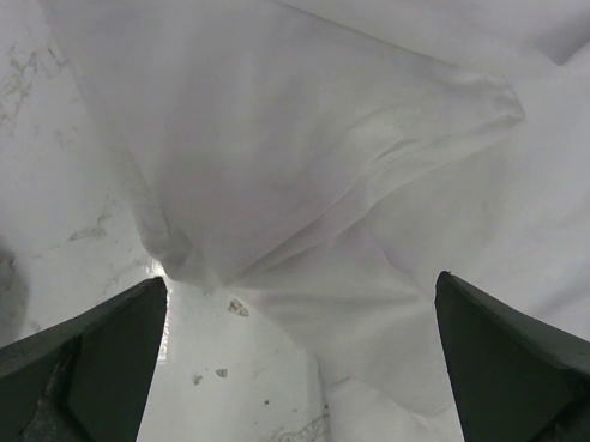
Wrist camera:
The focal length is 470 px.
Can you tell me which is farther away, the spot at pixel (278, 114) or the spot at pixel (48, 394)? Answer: spot at pixel (278, 114)
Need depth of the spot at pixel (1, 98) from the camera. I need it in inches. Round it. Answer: 8
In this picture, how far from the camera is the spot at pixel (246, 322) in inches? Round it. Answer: 9
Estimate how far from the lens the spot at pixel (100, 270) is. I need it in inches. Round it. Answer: 9
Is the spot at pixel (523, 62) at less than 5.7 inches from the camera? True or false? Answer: false
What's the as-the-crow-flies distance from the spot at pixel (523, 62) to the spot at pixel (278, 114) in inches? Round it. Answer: 5
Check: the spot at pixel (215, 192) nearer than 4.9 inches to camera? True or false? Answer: false
